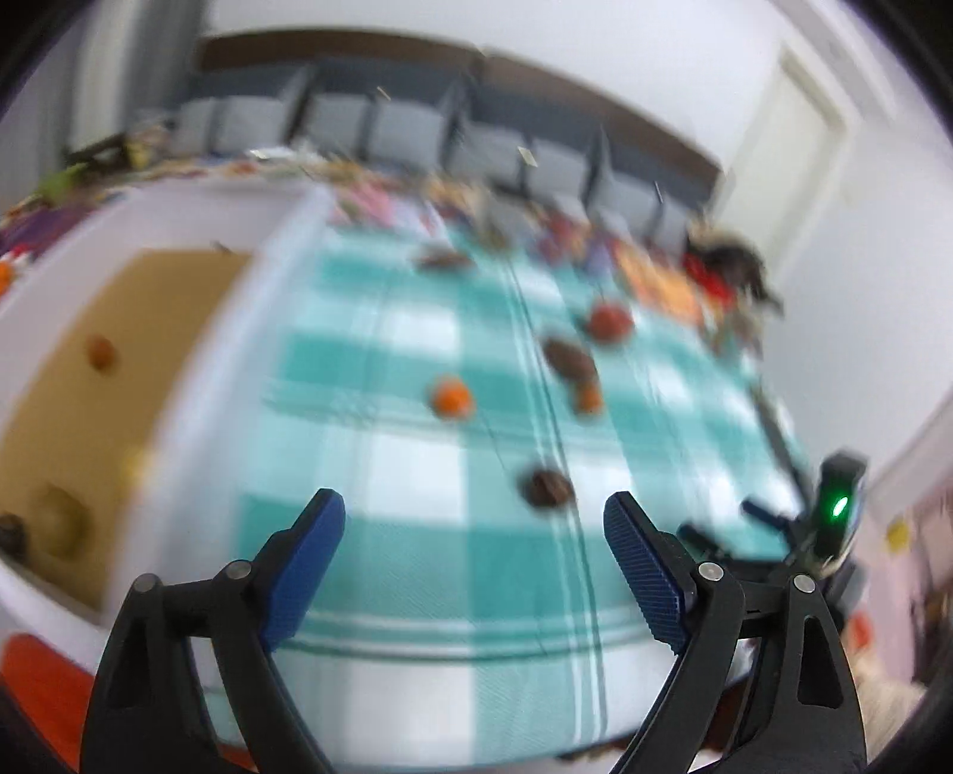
Q: Is the orange fruit seen at (451,399) more than 15 mm in width? (Y/N)
A: Y
Q: Of the teal checked cloth and the orange fruit seen at (451,399), which sits deeper in the scene?
A: the orange fruit
